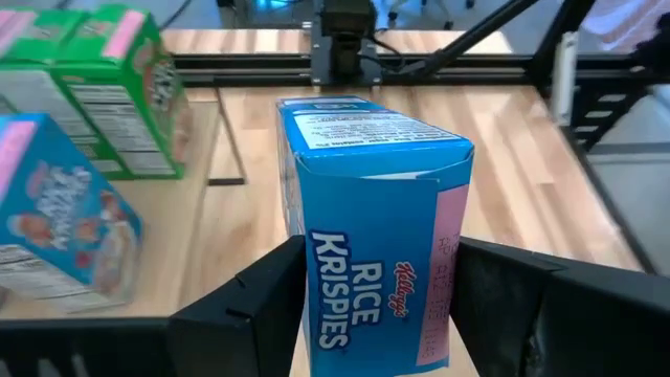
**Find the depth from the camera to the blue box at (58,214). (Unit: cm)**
18.2 centimetres

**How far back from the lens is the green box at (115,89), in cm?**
22.7 centimetres

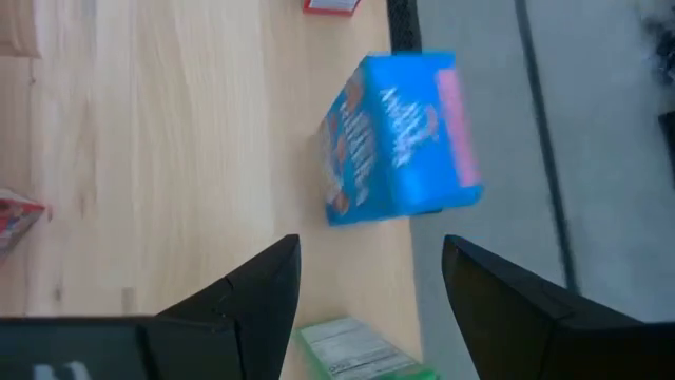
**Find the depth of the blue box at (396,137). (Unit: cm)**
14.7 centimetres

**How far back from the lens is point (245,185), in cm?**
24.3 centimetres

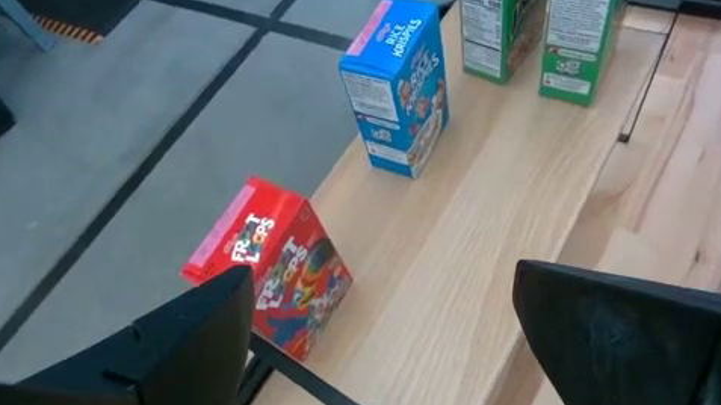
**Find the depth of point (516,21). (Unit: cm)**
40.1 centimetres

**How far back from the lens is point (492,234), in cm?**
37.3 centimetres

